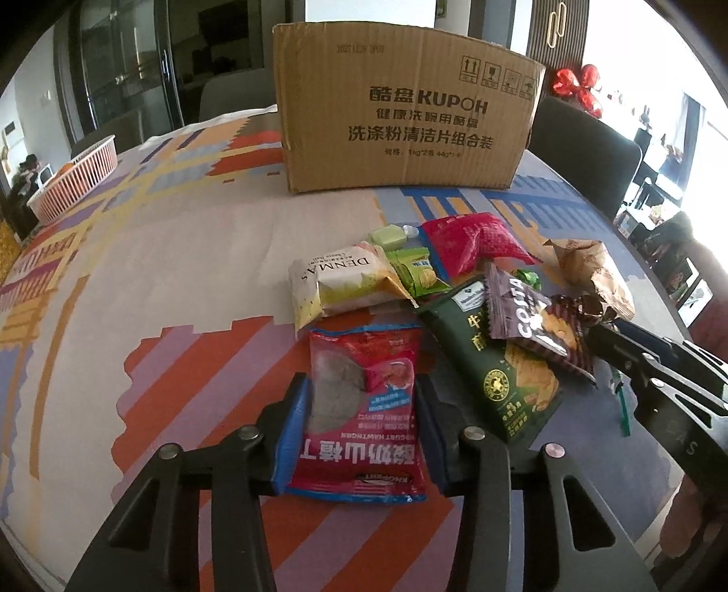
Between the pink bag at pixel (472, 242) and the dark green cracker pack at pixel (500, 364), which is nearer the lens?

The dark green cracker pack.

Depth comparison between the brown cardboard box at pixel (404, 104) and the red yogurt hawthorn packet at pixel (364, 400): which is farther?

The brown cardboard box.

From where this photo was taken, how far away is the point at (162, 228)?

20.5cm.

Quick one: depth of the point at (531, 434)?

10.3cm.

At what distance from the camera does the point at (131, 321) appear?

14.4cm.

